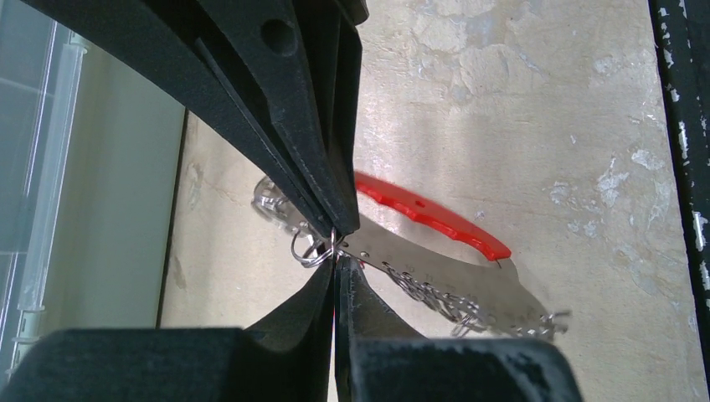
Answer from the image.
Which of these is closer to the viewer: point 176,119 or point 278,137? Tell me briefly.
Between point 176,119 and point 278,137, the one more in the foreground is point 278,137.
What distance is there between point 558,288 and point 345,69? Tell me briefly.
Measured in 3D, the distance from point 558,288 to point 345,69 is 16.3 centimetres.
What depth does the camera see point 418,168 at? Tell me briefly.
Seen from the camera, point 418,168 lies at a depth of 24.3 centimetres.
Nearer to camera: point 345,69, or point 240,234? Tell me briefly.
Looking at point 345,69 and point 240,234, the camera sits closer to point 345,69.
